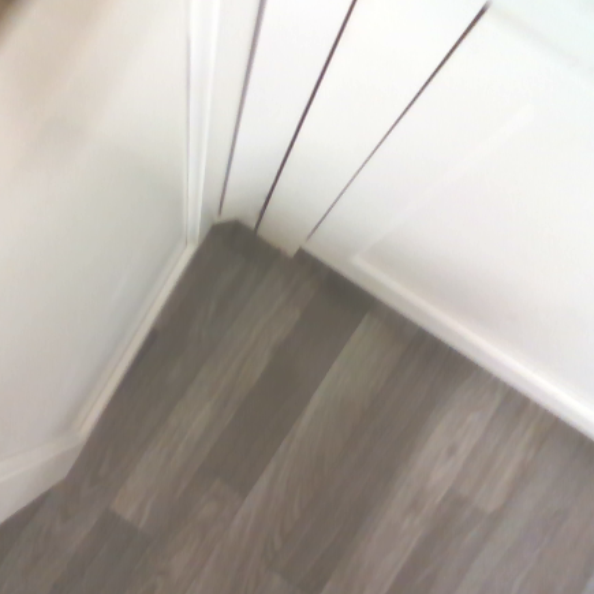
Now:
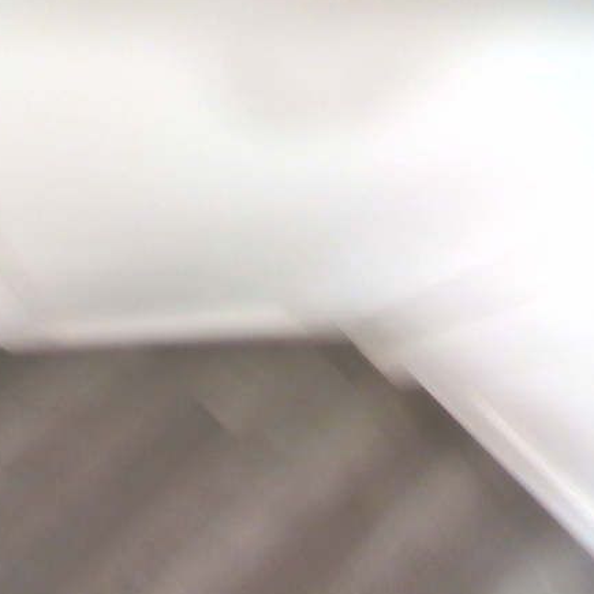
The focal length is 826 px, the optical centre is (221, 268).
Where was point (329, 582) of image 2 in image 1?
[245, 419]
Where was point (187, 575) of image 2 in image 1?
[120, 442]
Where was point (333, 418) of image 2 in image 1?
[219, 280]
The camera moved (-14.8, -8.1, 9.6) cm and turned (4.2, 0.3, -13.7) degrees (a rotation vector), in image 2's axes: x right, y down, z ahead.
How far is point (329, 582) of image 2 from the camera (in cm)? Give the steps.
Same point in image 1: (245, 419)
Lens distortion: small
With the camera's turn undone = (245, 419) rotated by (-4.2, -0.3, 13.7) degrees = (197, 483)
Shift in x = 197 - 329 = -132 px
Pixels from centre = 197 - 221 = -24 px
Depth = (focal length * move right - pixels from centre * move ahead) / shift = (826 * (-14.8) - (-24) * 9.6) / (-132) = (-12224.8 - (-230.4)) / (-132) = -11994.4 / (-132) = 90.9 cm
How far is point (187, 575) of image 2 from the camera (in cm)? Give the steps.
Same point in image 1: (120, 442)
Lens distortion: small
With the camera's turn undone = (120, 442) rotated by (-4.2, -0.3, 13.7) degrees = (68, 476)
Shift in x = 68 - 187 = -119 px
Pixels from centre = 68 - 221 = -153 px
Depth = (focal length * move right - pixels from centre * move ahead) / shift = (826 * (-14.8) - (-153) * 9.6) / (-119) = (-12224.8 - (-1468.8)) / (-119) = -10756 / (-119) = 90.4 cm
